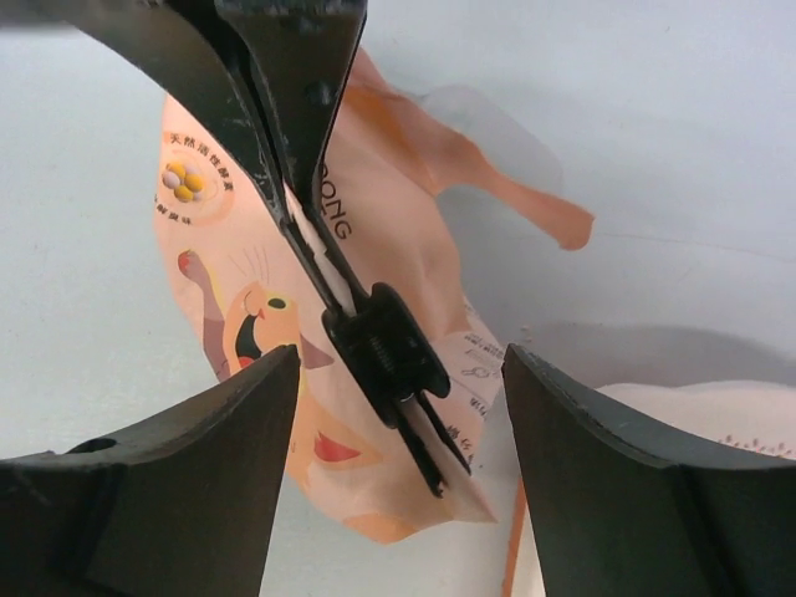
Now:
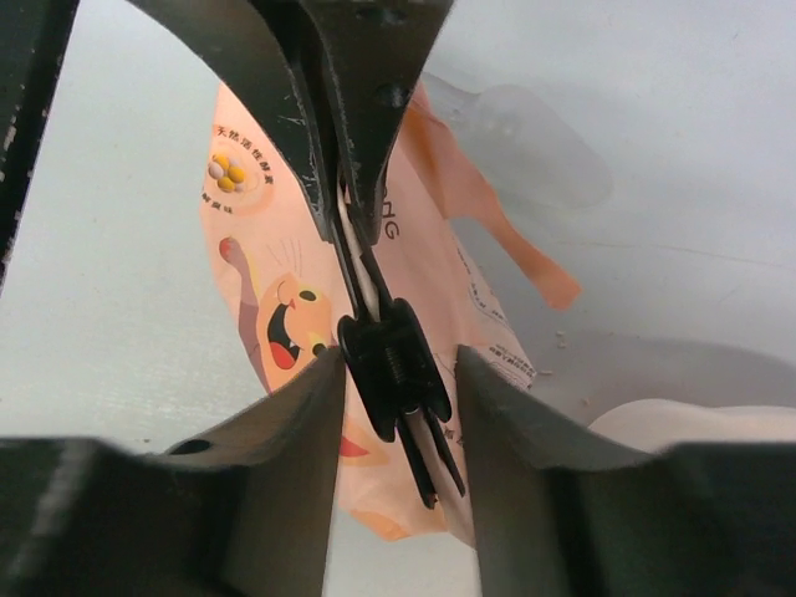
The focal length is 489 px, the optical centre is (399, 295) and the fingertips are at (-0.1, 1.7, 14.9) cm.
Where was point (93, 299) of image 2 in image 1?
[39, 329]
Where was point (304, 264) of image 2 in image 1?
[270, 271]
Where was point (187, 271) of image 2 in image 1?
[140, 292]
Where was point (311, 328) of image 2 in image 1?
[283, 337]
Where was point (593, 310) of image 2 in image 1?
[555, 302]
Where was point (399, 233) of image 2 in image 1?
[352, 231]
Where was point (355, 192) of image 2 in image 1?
[293, 185]
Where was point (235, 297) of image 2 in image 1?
[198, 314]
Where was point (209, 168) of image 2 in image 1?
[163, 178]
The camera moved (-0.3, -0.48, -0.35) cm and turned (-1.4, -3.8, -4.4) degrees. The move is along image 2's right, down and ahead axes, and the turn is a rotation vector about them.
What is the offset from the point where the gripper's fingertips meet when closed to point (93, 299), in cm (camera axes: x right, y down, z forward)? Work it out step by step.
Same point in image 1: (39, 329)
Lens distortion: small
Without the rotation = (39, 329) rotated by (1.4, 3.8, 4.4) degrees = (86, 291)
Parallax in y = 291 - 299 = -8 px, too small to triangulate
Estimated depth ~ 30.9 cm
Right of the camera = (x - centre x) * depth / focal length = (93 - 399) * 30.9 / 489 = -19.3 cm
Down from the camera = (y - centre y) * depth / focal length = (299 - 295) * 30.9 / 489 = 0.3 cm
Offset = (right, down, depth) - fingertips = (-19.3, 0.3, 30.9) - (-0.1, 1.7, 14.9) = (-19.2, -1.4, 16.0) cm
Between the fingers? no
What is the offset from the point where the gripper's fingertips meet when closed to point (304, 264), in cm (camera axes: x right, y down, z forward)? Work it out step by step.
Same point in image 1: (270, 271)
Lens distortion: too large to triangulate
Estimated depth ~ 21.0 cm
Right of the camera = (x - centre x) * depth / focal length = (304 - 399) * 21.0 / 489 = -4.1 cm
Down from the camera = (y - centre y) * depth / focal length = (264 - 295) * 21.0 / 489 = -1.3 cm
Offset = (right, down, depth) - fingertips = (-4.1, -1.3, 21.0) - (-0.1, 1.7, 14.9) = (-4.0, -3.0, 6.1) cm
Between the fingers? no
